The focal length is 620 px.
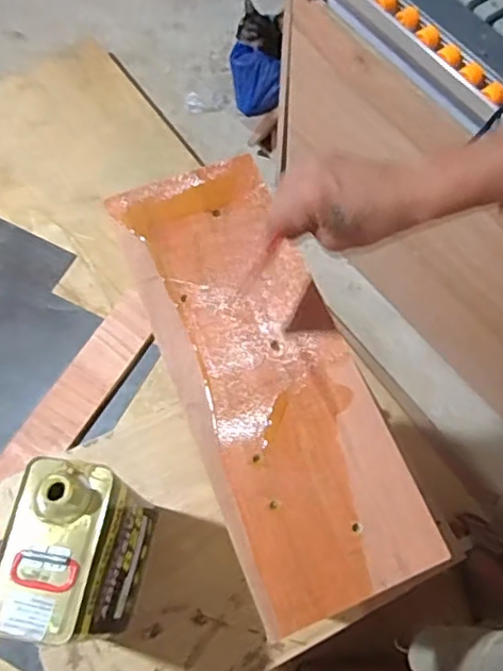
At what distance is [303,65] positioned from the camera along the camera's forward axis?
1.258 m

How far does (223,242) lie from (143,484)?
15.41 inches

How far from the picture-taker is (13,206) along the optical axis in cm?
164.2

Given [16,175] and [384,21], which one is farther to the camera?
[16,175]

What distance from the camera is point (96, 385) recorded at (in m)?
1.410

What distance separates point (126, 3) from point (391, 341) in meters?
1.376

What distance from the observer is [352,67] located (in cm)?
110.0

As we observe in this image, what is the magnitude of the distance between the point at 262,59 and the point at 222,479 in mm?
1458

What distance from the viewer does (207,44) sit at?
1941 mm

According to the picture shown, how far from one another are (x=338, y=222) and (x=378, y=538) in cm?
27.0

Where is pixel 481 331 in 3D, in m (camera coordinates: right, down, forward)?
(0.485, -0.008, 1.261)

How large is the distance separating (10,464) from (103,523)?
2.604ft

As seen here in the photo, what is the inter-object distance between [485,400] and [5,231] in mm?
1245

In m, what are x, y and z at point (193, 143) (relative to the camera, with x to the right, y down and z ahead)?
(-0.157, -0.533, 1.761)

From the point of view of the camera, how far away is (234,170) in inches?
26.82

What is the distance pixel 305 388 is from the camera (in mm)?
577

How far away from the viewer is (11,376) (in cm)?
146.0

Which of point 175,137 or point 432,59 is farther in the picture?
point 175,137

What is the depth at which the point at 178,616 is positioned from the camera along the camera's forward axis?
0.787 meters

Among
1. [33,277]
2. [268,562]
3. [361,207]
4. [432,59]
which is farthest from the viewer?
[33,277]

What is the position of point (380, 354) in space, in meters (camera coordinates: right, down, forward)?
(0.312, 0.047, 1.461)

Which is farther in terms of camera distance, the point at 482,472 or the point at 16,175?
the point at 16,175

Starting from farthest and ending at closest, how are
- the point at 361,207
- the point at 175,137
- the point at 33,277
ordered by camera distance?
the point at 175,137
the point at 33,277
the point at 361,207
